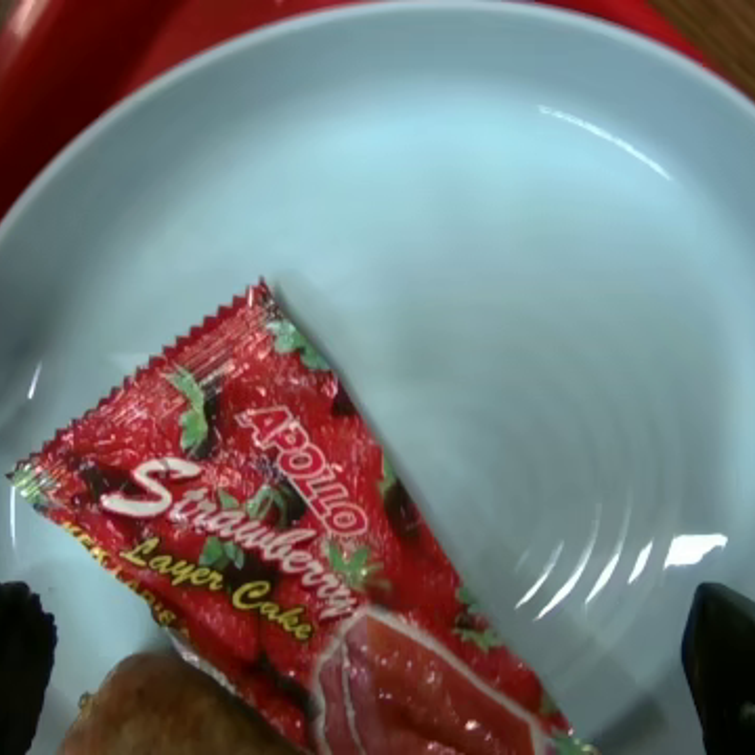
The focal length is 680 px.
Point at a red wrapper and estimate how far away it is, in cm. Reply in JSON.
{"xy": [221, 483], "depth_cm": 12.2}
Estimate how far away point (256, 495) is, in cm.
12.3
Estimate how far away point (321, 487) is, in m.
0.125
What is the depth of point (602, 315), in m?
0.138
